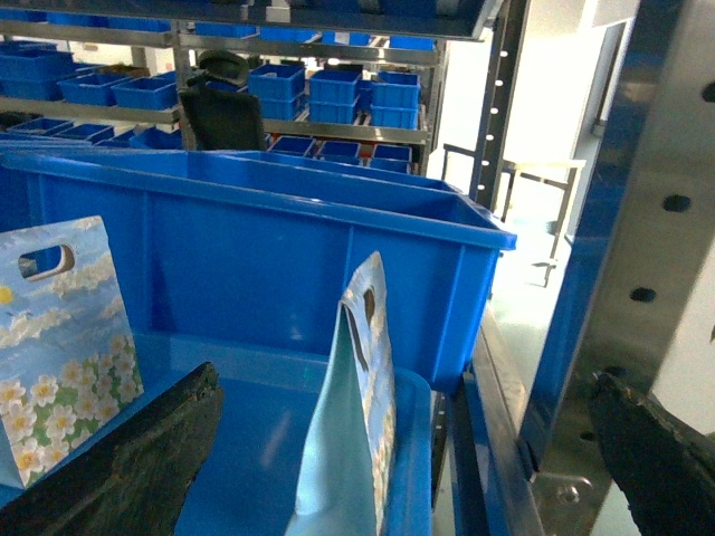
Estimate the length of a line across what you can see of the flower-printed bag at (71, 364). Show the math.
Physical span ≈ 15.9 cm
Opposite edges: (71, 221), (71, 451)
Span in pixels = 451 − 221 = 230 px
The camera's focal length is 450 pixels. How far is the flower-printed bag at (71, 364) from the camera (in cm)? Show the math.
Distance = focal length × physical span / span in pixels = 450 × 15.9 / 230 = 31.1 cm
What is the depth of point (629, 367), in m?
0.245
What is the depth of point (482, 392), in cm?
39.9
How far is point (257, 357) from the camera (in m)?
0.423
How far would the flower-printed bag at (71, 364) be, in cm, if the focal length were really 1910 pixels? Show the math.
Distance = focal length × physical span / span in pixels = 1910 × 15.9 / 230 = 132.0 cm
